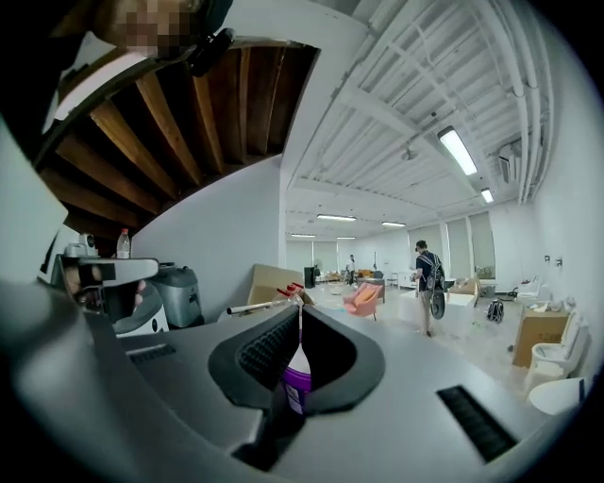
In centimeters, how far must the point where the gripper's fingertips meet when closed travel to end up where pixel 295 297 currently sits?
89.7

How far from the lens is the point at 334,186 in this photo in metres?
2.610

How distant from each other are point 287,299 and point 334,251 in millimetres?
4855

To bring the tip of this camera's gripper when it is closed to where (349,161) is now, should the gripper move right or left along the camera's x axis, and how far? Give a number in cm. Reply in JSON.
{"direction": "right", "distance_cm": 71.5}

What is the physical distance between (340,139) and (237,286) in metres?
2.080

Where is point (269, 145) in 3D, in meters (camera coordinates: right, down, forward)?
(-0.406, -1.120, 1.560)

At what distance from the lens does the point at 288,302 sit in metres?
0.888

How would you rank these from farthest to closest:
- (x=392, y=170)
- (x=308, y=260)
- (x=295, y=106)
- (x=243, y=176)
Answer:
1. (x=308, y=260)
2. (x=392, y=170)
3. (x=243, y=176)
4. (x=295, y=106)

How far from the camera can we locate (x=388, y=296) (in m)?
4.166

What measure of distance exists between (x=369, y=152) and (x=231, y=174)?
5.931 ft

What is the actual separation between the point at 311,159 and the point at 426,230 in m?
4.615

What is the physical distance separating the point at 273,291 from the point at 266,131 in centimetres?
157.8

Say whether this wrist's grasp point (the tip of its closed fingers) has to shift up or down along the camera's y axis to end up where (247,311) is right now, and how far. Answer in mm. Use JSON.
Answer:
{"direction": "down", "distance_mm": 422}

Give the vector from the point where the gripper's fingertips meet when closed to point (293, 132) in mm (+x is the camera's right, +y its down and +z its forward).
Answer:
(-74, -1051, 1081)

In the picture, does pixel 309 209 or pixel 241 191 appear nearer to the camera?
pixel 241 191

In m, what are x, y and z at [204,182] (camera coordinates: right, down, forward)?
(-1.058, -0.584, 1.309)

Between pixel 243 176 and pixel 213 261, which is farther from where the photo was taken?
pixel 243 176

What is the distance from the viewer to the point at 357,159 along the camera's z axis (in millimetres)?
1887

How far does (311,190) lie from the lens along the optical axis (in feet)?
8.140

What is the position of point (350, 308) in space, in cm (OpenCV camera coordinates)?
(97.3, 146.4, 262.2)

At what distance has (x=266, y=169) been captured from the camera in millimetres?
1645

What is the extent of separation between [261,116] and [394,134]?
1495mm

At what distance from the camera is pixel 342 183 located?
2.594 metres

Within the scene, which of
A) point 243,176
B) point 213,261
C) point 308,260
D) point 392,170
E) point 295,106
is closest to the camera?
point 295,106

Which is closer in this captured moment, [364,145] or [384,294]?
[364,145]

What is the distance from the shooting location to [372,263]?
4749mm

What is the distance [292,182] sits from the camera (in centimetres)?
213.8
